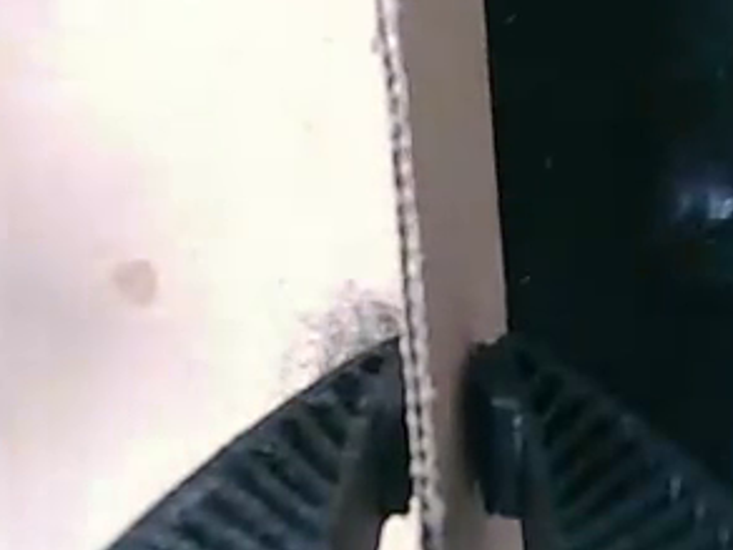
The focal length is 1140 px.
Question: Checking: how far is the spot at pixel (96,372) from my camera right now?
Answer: Around 0.168 m.

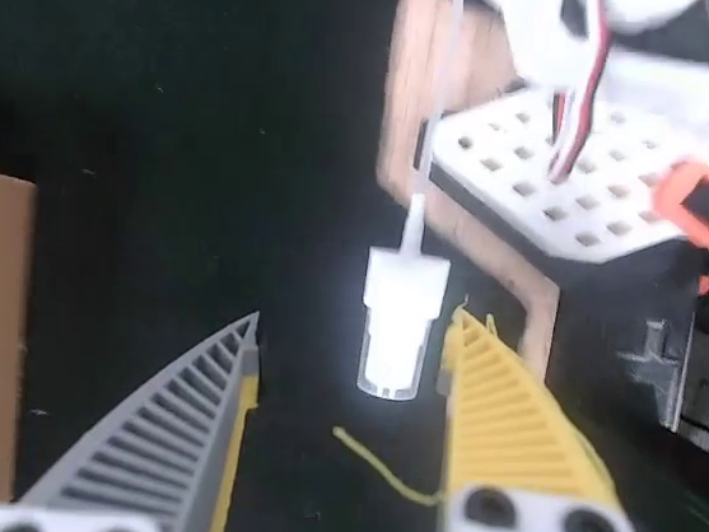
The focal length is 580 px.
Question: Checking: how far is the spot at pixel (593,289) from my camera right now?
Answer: Around 0.186 m.

